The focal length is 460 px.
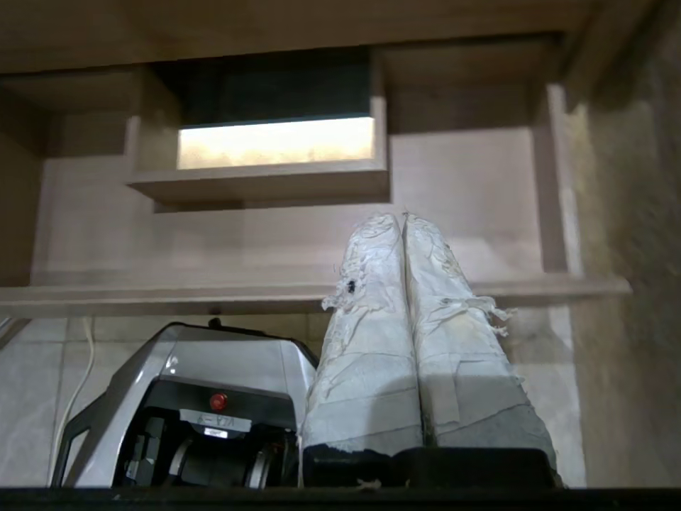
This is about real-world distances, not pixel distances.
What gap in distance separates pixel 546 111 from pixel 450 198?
19.9 centimetres

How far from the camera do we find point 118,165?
2.883 ft

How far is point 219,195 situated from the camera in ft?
2.610

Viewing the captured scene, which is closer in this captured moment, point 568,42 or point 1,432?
point 568,42

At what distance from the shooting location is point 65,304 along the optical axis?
0.656 m

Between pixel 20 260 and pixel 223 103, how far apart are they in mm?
468

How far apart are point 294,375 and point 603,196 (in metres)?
0.612

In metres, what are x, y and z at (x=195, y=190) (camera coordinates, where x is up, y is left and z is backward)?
(0.109, 0.243, -0.771)

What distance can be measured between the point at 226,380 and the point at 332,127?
49.7 centimetres

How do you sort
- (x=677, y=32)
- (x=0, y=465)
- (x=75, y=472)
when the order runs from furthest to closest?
(x=0, y=465), (x=75, y=472), (x=677, y=32)

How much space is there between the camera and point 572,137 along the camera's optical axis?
35.05 inches

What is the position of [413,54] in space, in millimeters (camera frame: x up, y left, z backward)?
(318, -116, -715)

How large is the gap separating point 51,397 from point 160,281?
51.5cm

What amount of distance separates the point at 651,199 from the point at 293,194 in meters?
0.545

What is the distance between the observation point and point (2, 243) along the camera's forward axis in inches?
31.62

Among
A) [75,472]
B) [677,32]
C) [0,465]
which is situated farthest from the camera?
[0,465]

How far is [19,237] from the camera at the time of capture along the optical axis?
838 mm

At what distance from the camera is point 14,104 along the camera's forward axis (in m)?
0.837

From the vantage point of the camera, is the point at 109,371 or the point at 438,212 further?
the point at 109,371

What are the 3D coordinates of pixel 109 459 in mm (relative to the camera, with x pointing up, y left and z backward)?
(-339, 383, -764)

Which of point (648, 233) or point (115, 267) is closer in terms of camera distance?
point (648, 233)

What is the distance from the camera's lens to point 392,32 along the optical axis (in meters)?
0.643

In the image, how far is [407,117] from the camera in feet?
2.672
